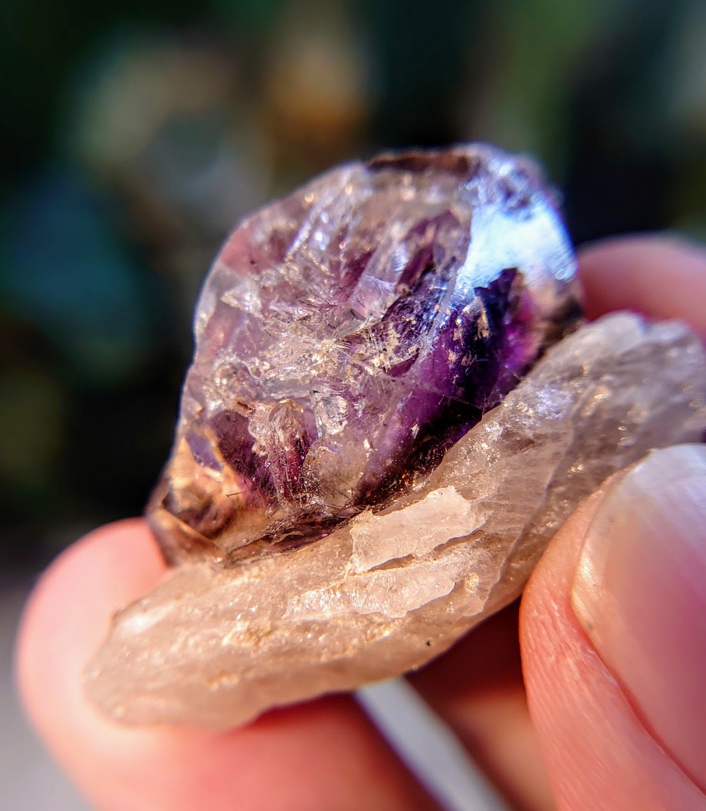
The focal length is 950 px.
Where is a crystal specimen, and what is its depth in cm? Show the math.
Position in the image: (357, 344)
Edge pixels: (162, 542), (535, 169)
Size in pixels = √((535 - 162)² + (542 - 169)²) = 528 px
Actual size ≈ 3.0 cm
Distance from the camera = focal length · actual size / size in pixels = 950 · 3.0 / 528 = 5.4 cm
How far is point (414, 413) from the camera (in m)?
0.052
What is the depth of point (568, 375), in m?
0.054
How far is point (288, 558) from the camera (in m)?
0.056
